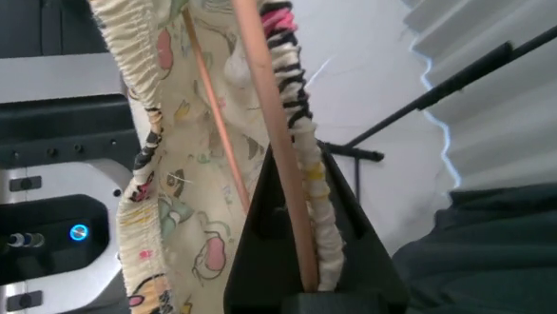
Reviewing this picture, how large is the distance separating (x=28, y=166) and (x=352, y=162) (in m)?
1.171

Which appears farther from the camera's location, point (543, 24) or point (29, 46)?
point (543, 24)

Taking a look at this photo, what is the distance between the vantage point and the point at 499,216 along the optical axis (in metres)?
0.719

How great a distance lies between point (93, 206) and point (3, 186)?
8.1 centimetres

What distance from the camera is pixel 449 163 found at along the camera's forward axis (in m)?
1.480

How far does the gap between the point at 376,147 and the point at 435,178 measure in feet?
1.082

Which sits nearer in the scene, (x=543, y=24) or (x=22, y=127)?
(x=22, y=127)

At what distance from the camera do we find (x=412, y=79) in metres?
1.566

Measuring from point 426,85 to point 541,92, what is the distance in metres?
0.506

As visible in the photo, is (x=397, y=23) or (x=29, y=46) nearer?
(x=29, y=46)

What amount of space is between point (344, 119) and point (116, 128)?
1.156m

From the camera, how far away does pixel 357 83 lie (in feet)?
4.776

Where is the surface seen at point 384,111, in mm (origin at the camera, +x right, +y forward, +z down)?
(499, 1455, -213)

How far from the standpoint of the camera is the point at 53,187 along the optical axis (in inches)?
11.48

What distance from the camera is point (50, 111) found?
0.303 metres

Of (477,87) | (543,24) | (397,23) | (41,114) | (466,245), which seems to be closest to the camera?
(41,114)

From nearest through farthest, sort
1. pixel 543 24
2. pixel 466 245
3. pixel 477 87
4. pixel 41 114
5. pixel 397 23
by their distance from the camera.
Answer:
pixel 41 114 → pixel 466 245 → pixel 543 24 → pixel 477 87 → pixel 397 23

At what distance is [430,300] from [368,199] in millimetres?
690

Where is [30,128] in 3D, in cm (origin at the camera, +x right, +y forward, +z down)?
(-25.5, 30.4, -2.9)

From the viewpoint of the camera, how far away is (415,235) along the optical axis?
4.348 ft

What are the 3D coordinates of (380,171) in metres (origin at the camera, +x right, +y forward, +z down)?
(0.448, 1.361, 0.064)

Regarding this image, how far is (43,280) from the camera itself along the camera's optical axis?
0.272m

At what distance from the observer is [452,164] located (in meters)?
1.469
